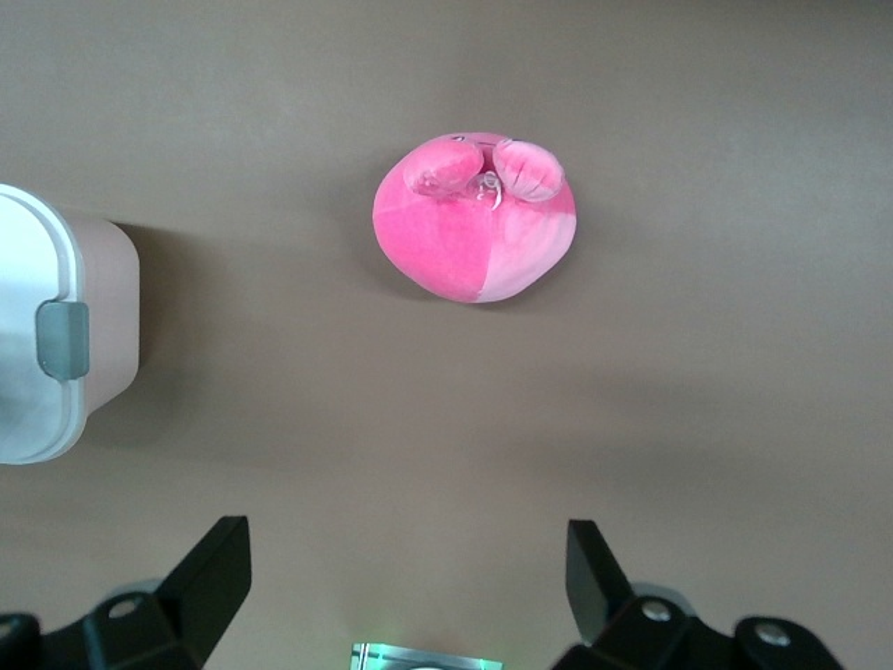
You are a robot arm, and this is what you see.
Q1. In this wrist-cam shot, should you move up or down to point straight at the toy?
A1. In the picture, up.

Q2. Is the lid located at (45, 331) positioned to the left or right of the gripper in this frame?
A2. Confirmed: left.

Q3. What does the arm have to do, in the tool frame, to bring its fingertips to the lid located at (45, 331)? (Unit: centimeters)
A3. The gripper should go 31.9 centimetres to the left, 3.2 centimetres up and 28.4 centimetres forward.

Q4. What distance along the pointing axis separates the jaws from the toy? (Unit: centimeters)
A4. 27.6 centimetres from the fingertips.

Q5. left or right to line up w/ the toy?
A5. Looks like right.

